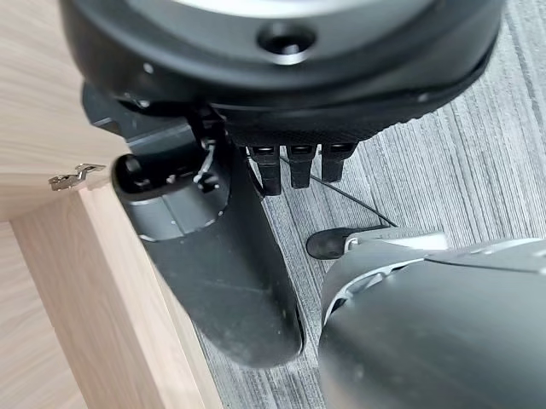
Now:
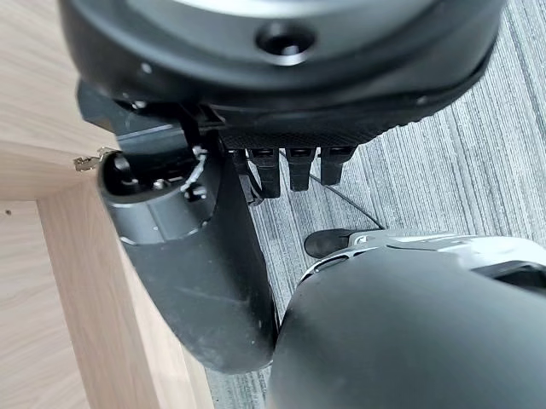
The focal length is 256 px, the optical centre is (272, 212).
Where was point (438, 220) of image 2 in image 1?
[439, 213]
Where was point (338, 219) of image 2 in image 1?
[339, 218]
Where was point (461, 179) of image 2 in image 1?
[461, 170]
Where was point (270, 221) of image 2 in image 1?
hidden
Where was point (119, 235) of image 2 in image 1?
on the gripper
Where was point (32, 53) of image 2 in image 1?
out of view
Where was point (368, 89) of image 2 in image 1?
on the gripper
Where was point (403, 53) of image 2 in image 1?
on the gripper
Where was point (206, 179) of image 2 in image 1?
on the gripper
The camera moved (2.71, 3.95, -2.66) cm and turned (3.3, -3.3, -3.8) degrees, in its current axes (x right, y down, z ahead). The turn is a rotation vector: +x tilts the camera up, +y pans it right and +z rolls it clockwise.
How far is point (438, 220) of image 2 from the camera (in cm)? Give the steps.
Match in image 1: (439, 213)
Lens distortion: small
With the camera's turn undone = (439, 213) rotated by (-3.3, 3.3, 3.8) degrees = (460, 240)
Shift in x = 460 − 438 = 22 px
Pixels from centre = 460 − 272 = 188 px
Depth = (focal length × move right − pixels from centre × move ahead) ÷ shift = (256 × 2.71 − 188 × (-2.66)) ÷ 22 = (693.76 − (-500.08)) ÷ 22 = 1193.84 ÷ 22 = 54.3 cm
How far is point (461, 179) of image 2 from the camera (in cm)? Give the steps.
Match in image 1: (461, 170)
Lens distortion: small
With the camera's turn undone = (461, 170) rotated by (-3.3, 3.3, 3.8) degrees = (485, 197)
Shift in x = 485 − 461 = 24 px
Pixels from centre = 485 − 272 = 213 px
Depth = (focal length × move right − pixels from centre × move ahead) ÷ shift = (256 × 2.71 − 213 × (-2.66)) ÷ 24 = (693.76 − (-566.58)) ÷ 24 = 1260.34 ÷ 24 = 52.5 cm
